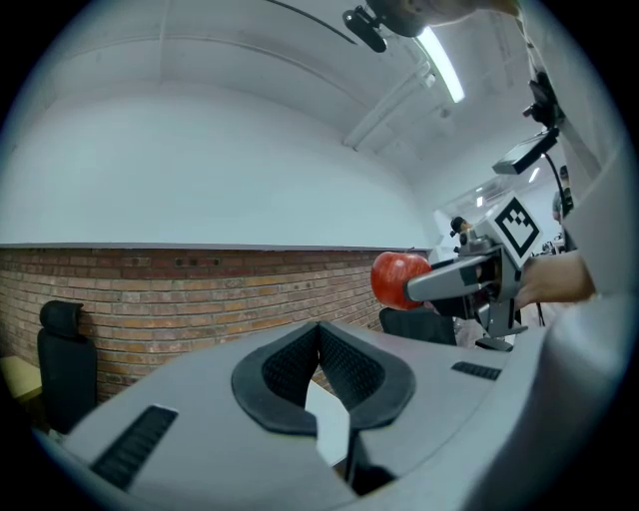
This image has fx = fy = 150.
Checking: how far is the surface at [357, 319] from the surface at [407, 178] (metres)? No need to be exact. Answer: 2.99 metres.
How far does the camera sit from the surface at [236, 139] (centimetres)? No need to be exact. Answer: 79 centimetres.
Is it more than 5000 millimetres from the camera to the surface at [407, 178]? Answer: No.
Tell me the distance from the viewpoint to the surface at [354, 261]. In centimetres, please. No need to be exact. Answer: 127 centimetres.
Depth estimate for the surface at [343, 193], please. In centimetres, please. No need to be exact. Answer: 126 centimetres.
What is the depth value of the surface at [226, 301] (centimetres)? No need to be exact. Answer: 68 centimetres.
